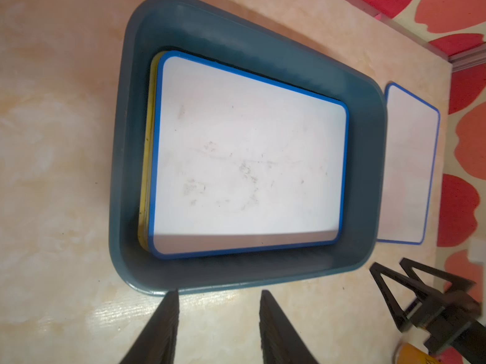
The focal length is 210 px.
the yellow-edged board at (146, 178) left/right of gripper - Left.
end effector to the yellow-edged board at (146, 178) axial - 0.133 meters.
